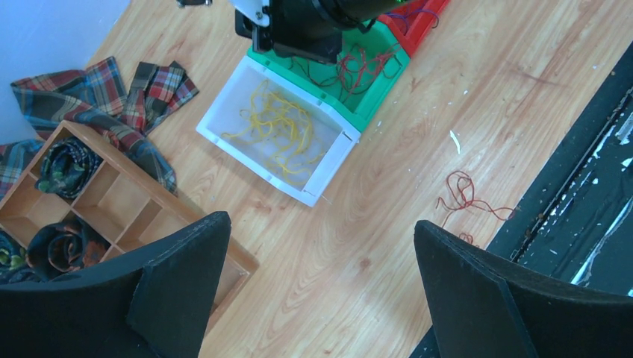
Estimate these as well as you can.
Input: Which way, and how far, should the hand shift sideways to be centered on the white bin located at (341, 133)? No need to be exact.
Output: 0.02 m right.
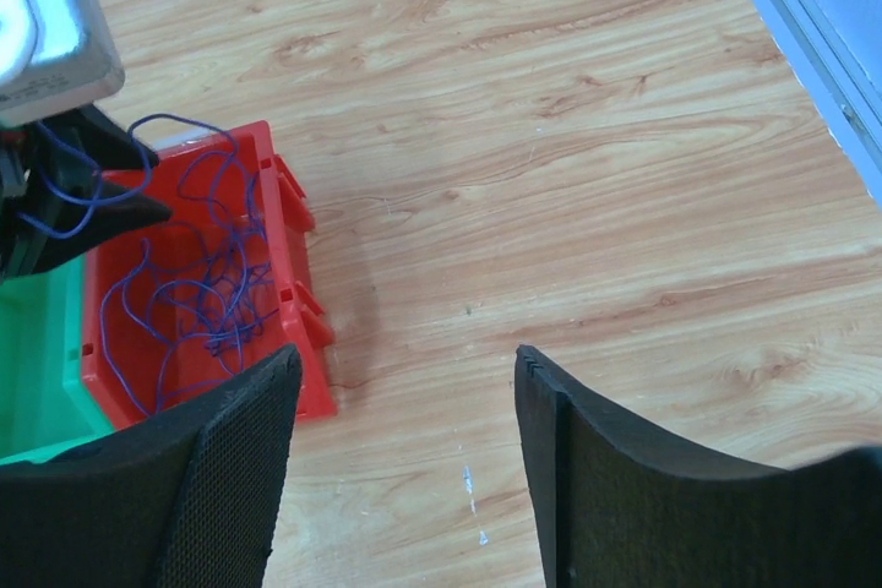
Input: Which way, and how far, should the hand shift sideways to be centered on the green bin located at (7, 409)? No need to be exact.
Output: 0.28 m left.
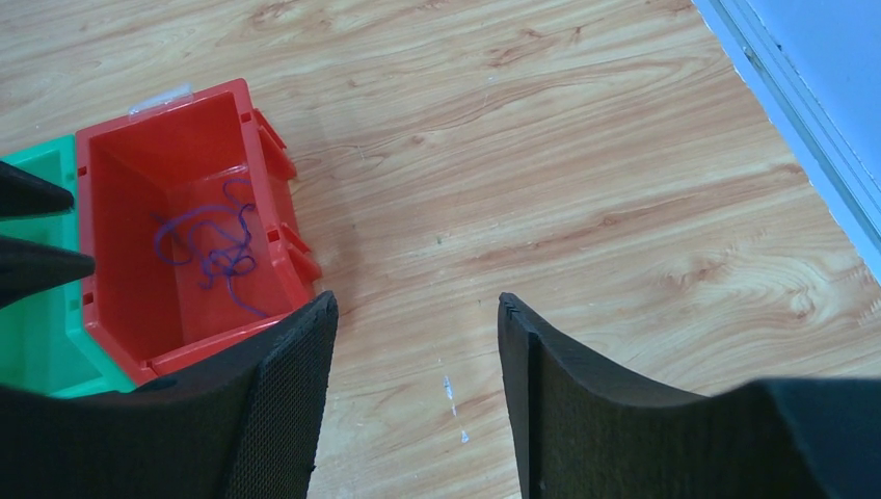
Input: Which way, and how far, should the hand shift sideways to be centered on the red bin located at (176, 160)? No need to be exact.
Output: 0.19 m left.
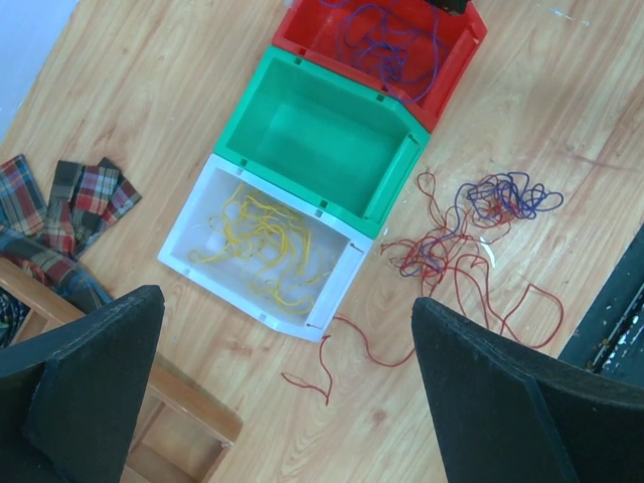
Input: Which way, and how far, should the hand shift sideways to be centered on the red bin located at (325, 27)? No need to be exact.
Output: 0.04 m right.
